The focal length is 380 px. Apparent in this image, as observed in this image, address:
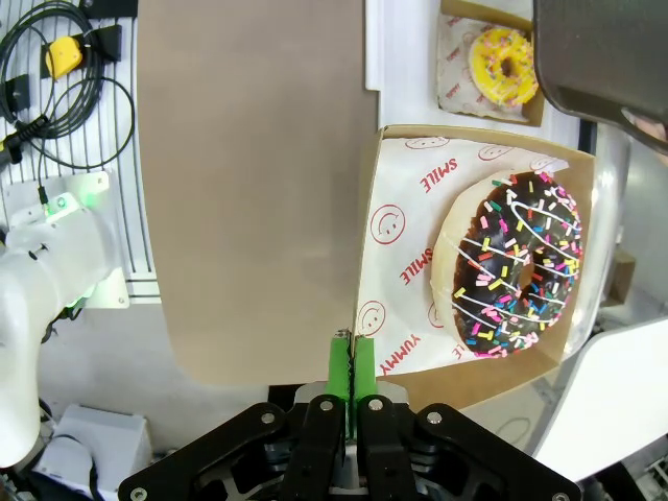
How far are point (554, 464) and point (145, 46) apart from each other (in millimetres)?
1181

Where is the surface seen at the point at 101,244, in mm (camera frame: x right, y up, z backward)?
(-373, 25, -525)

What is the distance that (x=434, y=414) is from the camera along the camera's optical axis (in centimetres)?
9.9

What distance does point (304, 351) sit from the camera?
0.509m

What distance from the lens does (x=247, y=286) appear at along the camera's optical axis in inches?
18.13

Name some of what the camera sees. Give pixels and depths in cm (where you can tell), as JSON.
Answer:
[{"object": "cardboard box", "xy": [396, 271]}, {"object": "yellow donut", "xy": [501, 64], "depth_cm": 35.9}]

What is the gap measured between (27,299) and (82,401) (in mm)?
1725

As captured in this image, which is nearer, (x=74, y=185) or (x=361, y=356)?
(x=361, y=356)

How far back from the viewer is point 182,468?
0.077 metres

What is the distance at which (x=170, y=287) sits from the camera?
44.8 centimetres

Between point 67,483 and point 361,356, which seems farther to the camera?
point 67,483

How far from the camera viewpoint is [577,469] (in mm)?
817

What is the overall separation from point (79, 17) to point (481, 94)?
0.575m

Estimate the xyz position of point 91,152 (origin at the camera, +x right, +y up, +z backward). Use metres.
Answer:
(-0.387, 0.170, -0.497)

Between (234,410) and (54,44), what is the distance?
1686 millimetres

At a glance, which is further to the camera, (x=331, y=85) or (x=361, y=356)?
(x=331, y=85)

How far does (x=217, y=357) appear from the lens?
19.54 inches

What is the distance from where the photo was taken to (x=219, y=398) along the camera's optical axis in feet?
5.417
